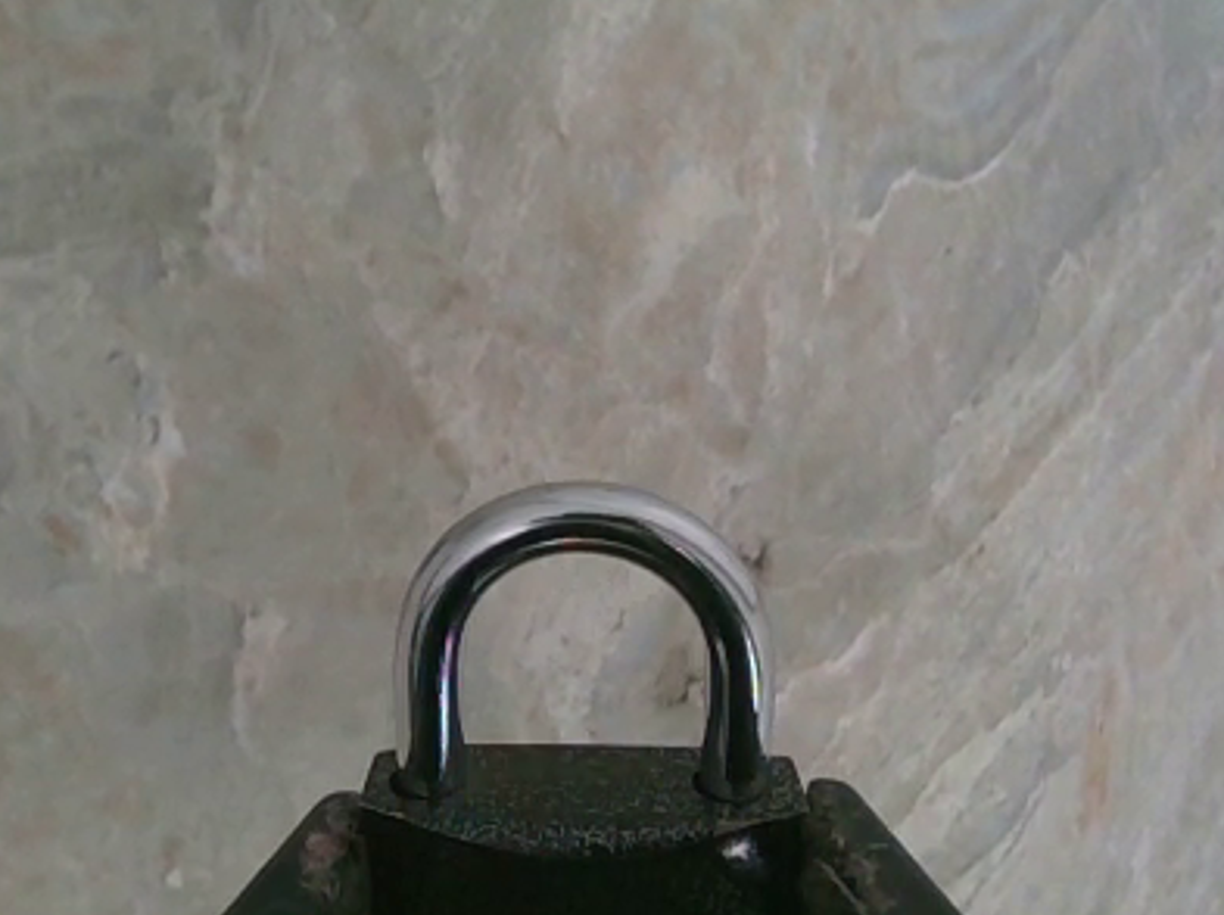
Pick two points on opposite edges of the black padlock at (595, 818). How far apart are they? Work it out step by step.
True size ≈ 3.2 cm
Edges: (362, 818), (801, 818)
Size in pixels = 801 - 362 = 439 px
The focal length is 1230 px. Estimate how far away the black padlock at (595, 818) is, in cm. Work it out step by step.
Depth = focal length · true size / size in pixels = 1230 · 3.2 / 439 = 9.0 cm
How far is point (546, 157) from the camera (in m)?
0.234
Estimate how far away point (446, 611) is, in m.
0.090
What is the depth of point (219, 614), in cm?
20.5
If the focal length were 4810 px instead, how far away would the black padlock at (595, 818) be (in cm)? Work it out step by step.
Depth = focal length · true size / size in pixels = 4810 · 3.2 / 439 = 35.1 cm
